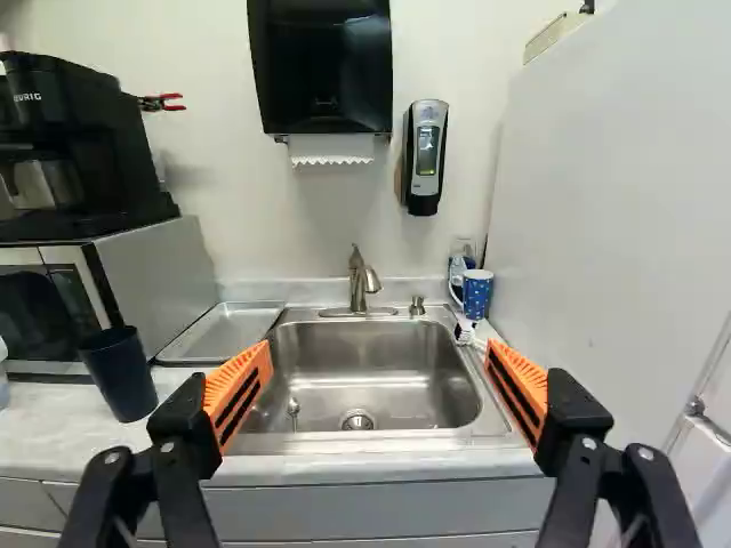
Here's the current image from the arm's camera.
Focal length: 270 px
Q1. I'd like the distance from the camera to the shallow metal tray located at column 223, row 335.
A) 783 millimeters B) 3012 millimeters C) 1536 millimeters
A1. A

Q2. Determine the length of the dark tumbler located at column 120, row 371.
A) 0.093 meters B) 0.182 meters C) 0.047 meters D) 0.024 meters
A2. B

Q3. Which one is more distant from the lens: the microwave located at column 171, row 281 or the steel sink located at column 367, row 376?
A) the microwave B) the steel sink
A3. B

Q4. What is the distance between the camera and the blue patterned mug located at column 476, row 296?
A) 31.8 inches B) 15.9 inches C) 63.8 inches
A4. A

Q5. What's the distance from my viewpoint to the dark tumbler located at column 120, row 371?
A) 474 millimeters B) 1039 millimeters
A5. A

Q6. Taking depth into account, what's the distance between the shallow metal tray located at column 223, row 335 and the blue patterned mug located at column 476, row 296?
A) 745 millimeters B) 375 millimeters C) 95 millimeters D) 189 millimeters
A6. A

